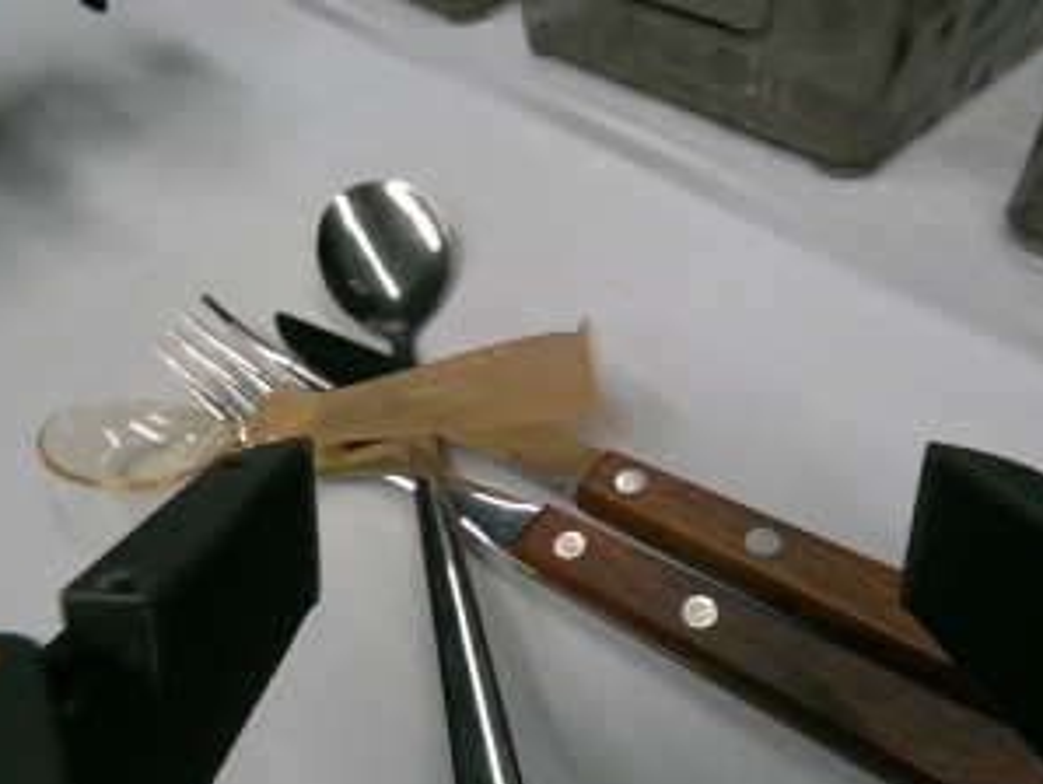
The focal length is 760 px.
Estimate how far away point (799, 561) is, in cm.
13.1
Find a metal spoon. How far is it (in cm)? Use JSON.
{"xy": [383, 232], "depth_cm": 21.0}
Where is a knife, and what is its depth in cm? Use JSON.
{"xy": [936, 743], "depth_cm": 11.0}
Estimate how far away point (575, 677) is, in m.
0.134
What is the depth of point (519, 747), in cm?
12.8
